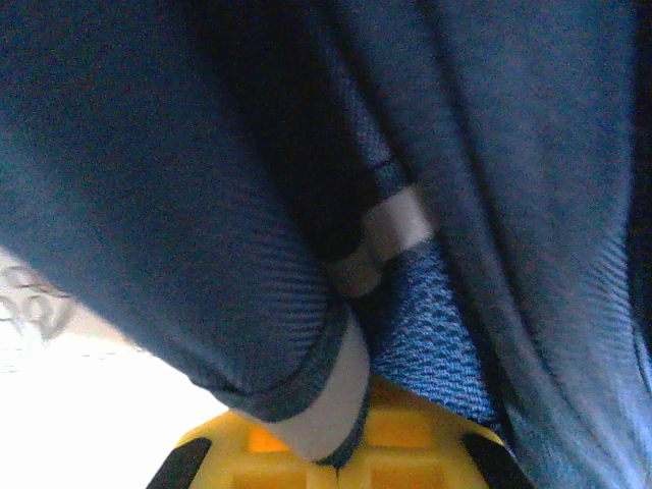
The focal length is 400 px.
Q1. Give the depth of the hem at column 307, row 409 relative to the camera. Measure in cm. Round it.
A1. approximately 6 cm

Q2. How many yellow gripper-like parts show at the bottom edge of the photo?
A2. There is one yellow part at the bottom edge.

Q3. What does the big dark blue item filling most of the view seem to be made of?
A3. It seems to be made of woven or knitted fabric.

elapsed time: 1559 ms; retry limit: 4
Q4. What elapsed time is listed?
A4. 1559 ms

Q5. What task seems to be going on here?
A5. Handling a piece of clothing or fabric

